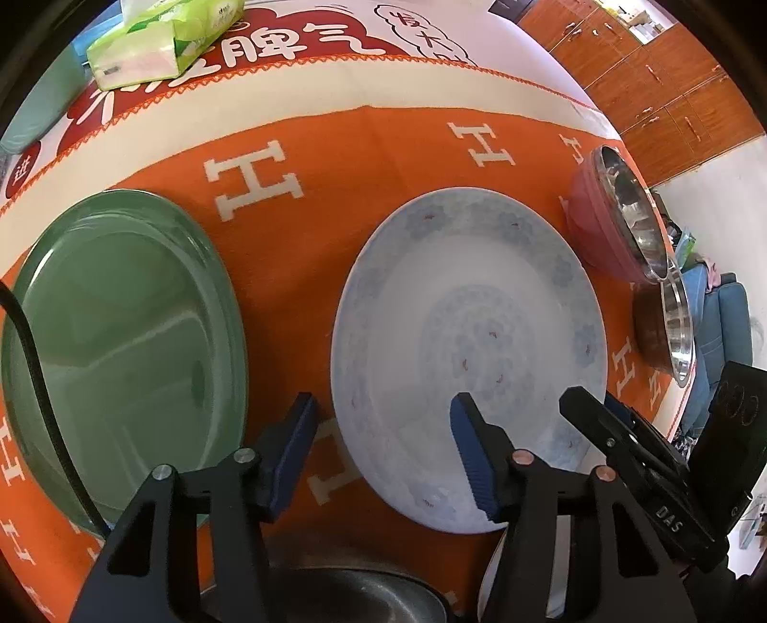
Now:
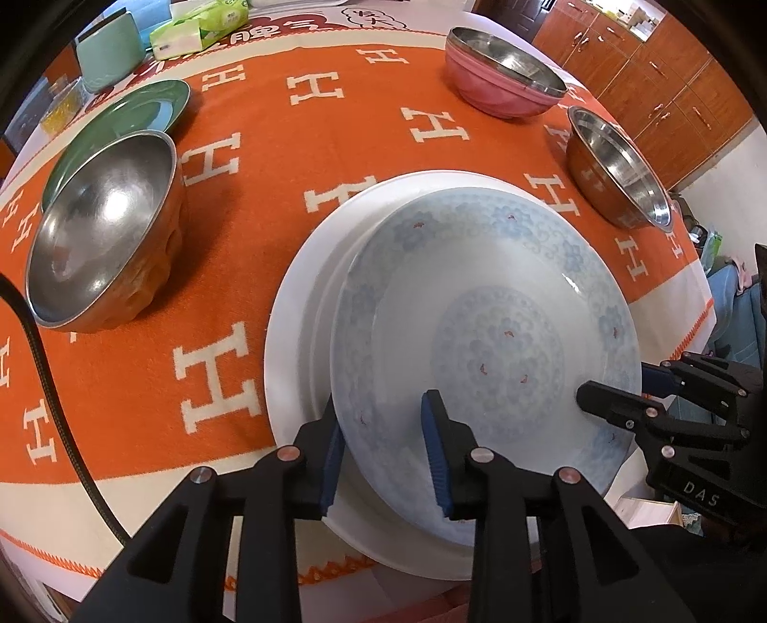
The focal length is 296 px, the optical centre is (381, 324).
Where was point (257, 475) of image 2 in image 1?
on the gripper
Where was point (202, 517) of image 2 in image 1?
on the gripper
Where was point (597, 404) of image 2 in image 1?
moved
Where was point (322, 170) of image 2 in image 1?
hidden
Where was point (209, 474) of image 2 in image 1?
on the gripper
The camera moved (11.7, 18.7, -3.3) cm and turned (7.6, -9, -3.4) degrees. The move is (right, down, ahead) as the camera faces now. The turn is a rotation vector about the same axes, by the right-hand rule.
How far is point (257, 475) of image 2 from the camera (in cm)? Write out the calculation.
In image 1: it moves with the camera, so can't triangulate
Estimated depth: about 6.3 cm
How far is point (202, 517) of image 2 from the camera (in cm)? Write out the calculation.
In image 1: it moves with the camera, so can't triangulate
Estimated depth: about 4.8 cm
